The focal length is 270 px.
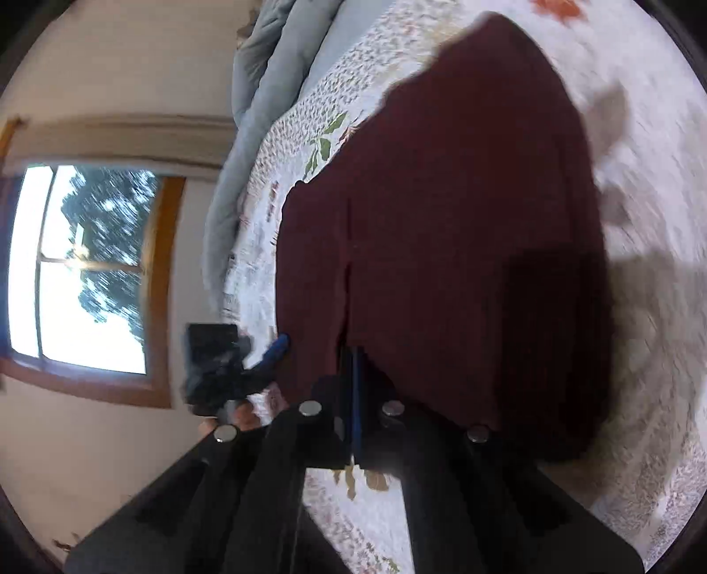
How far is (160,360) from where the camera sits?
4.202 feet

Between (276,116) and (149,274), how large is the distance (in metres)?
1.212

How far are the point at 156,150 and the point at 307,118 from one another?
129.9 cm

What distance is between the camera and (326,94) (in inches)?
13.10

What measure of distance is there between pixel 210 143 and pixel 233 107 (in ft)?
1.743

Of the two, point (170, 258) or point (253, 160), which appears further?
point (170, 258)

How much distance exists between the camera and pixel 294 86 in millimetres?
572

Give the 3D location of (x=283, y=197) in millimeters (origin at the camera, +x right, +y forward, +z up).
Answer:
(-120, 421, 153)

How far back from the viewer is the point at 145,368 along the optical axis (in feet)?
4.056

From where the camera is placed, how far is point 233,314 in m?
0.731

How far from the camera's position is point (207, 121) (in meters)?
1.166

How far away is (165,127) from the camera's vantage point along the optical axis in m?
1.043

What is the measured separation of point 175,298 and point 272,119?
1171 millimetres

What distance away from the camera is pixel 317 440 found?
7.4 centimetres

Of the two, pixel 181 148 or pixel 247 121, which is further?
pixel 181 148

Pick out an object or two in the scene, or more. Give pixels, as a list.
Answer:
- window [84, 269]
- pants [464, 247]

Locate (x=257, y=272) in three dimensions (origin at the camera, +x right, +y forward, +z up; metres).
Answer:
(-0.191, 0.508, 0.035)

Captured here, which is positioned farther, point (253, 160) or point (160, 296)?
point (160, 296)
